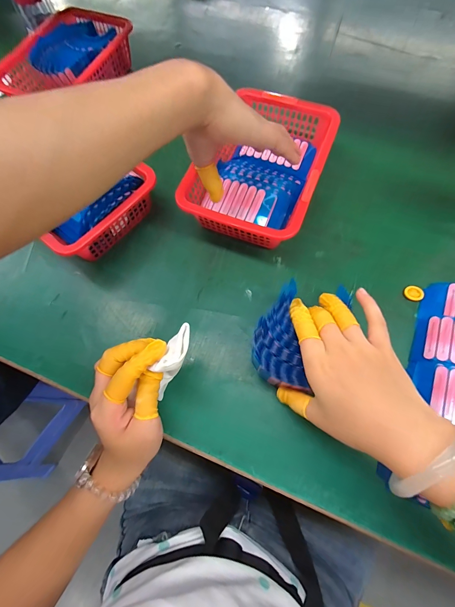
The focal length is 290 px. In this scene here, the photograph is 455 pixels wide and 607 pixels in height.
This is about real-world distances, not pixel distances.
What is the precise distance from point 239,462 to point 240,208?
0.292 metres

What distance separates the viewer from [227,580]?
304mm

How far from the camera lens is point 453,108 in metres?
0.517

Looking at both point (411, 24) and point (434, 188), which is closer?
point (434, 188)

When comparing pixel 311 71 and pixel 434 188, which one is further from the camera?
pixel 311 71

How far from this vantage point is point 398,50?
518 millimetres

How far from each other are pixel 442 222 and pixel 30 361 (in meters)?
0.572

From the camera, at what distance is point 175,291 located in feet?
1.255

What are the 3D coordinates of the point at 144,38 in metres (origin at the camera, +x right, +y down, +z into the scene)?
(-0.167, -0.531, 0.583)

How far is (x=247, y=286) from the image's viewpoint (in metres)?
0.378

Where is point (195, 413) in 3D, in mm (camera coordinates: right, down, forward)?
(-36, 123, 324)

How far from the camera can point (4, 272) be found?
40.3 cm

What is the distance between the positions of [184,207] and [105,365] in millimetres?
205

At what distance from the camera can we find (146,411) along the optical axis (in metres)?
0.255

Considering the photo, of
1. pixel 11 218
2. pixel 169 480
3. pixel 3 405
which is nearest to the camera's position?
pixel 11 218

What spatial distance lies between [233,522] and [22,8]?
907 mm

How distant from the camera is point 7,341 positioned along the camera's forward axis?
0.366m

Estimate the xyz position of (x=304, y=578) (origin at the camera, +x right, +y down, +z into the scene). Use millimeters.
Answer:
(101, 361, 381)

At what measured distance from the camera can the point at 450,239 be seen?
39.8 centimetres

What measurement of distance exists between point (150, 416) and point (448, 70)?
71.5 centimetres

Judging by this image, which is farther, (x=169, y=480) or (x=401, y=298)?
(x=169, y=480)

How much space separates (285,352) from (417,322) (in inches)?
7.13

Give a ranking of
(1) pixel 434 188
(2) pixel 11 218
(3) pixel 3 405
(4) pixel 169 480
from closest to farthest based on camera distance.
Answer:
1. (2) pixel 11 218
2. (1) pixel 434 188
3. (4) pixel 169 480
4. (3) pixel 3 405
